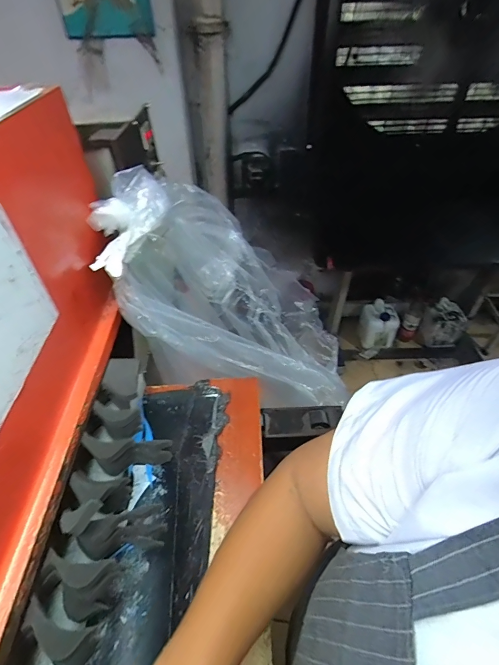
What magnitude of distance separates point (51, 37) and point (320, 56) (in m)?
0.882

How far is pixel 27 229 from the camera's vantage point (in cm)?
50.8

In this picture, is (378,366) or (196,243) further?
(378,366)

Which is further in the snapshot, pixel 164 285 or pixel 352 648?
pixel 164 285

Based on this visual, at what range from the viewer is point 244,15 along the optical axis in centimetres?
124.9

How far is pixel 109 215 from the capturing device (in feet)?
1.931

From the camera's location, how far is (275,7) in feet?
3.830

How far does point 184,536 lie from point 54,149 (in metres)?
0.585

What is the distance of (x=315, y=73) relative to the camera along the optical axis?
4.319ft

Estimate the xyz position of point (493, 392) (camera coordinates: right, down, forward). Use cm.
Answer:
(14.0, 3.4, 20.6)

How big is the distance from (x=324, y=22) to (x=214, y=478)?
1380 millimetres

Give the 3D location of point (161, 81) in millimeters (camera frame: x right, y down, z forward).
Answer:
(-294, -841, 1202)

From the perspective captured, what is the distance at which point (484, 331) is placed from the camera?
203.1 centimetres

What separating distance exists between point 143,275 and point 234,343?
206 mm

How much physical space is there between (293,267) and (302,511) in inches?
74.56

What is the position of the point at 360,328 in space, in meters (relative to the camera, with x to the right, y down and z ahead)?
(0.616, -0.022, 1.994)

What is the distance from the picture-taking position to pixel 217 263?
2.424 feet

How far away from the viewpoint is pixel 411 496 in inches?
9.18

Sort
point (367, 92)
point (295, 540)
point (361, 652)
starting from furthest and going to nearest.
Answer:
point (367, 92) → point (295, 540) → point (361, 652)

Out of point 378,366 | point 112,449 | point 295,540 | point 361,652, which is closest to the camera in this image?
point 361,652

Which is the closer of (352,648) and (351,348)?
(352,648)

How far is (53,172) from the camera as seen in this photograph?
53.2 cm

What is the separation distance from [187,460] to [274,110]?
142.0cm
